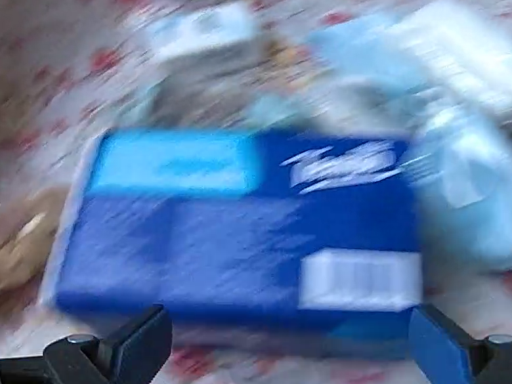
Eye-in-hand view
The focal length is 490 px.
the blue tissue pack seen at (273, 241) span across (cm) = 9.1
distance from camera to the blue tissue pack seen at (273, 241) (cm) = 18.6
